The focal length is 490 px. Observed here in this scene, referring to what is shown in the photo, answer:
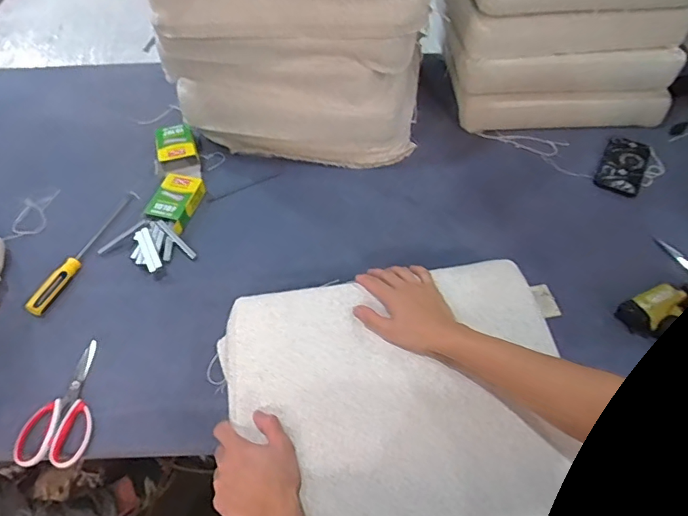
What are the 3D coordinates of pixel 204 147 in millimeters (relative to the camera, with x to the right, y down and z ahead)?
(-314, -250, 1103)

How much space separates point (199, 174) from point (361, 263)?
16.45 inches

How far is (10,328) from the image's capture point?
0.83 meters

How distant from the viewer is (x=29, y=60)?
5.580ft

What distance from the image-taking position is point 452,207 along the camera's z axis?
955 millimetres

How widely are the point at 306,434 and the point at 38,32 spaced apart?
6.113ft

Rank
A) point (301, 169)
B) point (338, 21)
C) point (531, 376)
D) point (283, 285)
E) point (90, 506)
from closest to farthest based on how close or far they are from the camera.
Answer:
point (531, 376) < point (338, 21) < point (283, 285) < point (301, 169) < point (90, 506)

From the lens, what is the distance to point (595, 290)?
0.84 meters

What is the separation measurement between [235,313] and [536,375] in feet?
1.41

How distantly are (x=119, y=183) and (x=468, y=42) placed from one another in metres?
0.79

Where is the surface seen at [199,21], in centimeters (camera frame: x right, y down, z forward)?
(-24.5, -40.1, 83.0)

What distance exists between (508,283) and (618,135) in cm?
54.2

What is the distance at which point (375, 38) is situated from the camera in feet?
2.68

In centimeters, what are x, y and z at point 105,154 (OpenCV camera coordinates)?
(-54.6, -23.6, 112.1)

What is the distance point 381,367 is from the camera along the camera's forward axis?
2.214 ft

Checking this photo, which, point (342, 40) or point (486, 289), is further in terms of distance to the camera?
point (342, 40)

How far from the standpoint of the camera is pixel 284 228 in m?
0.94

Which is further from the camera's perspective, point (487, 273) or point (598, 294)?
point (598, 294)

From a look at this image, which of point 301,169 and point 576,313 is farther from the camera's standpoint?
point 301,169

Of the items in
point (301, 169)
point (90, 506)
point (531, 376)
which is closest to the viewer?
point (531, 376)

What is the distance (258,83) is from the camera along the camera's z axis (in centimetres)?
91.6

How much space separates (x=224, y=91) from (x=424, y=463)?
74.7cm

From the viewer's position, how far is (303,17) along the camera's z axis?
2.590ft
